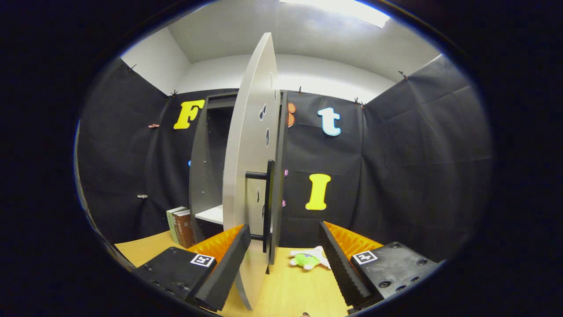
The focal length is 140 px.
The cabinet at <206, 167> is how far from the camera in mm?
It's roughly 620 mm from the lens.
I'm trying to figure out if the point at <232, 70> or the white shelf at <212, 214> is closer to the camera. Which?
The white shelf at <212, 214> is closer.
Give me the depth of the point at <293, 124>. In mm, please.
It's about 977 mm away.
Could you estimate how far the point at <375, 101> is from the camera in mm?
I'd estimate 898 mm.
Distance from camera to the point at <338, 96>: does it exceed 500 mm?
Yes
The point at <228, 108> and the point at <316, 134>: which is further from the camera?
the point at <316, 134>
